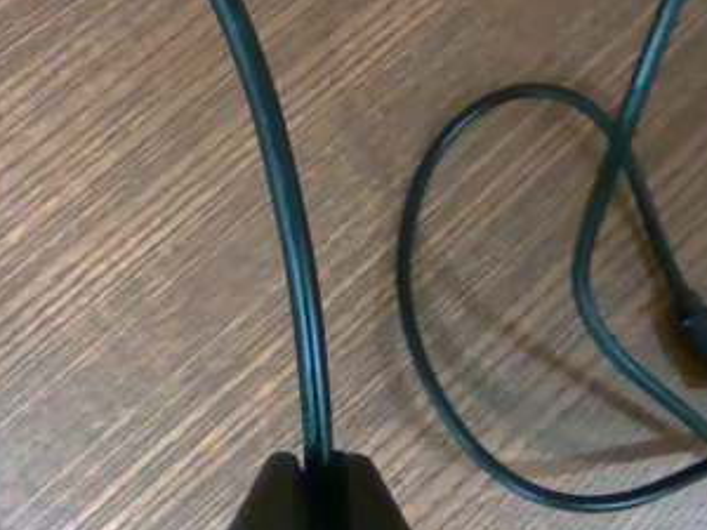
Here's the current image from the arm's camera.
What depth does the camera see the small plug at pixel 705,347 at? No need to be exact. Tell me briefly. 18 cm.
Report the depth value at point 246,319. No need to be exact. Answer in a sentence. The camera is 18 cm from point 246,319.
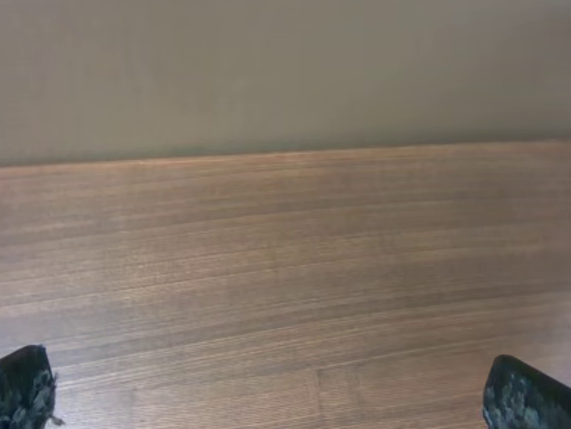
What depth does the camera see point 146,184 at? No need to be exact. Tell me briefly. 54 cm.
Report the depth value at the pale wall at pixel 275,44. No need to be exact. Answer in a sentence. The camera is 48 cm from the pale wall at pixel 275,44.
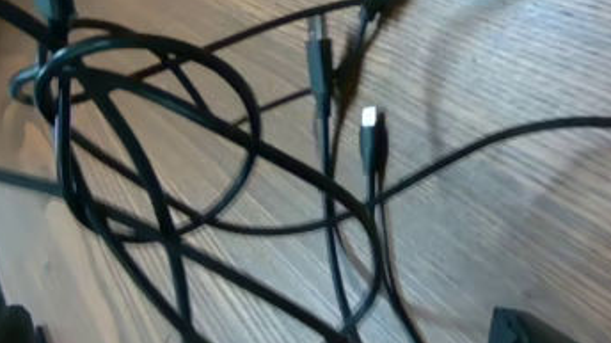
What depth does the camera see the white-tipped plug at pixel 370,127 at? No need to be exact. Tell me briefly. 25 cm.
Report the depth value at point 498,201. No need to be exact. Answer in a sentence. The camera is 21 cm from point 498,201.
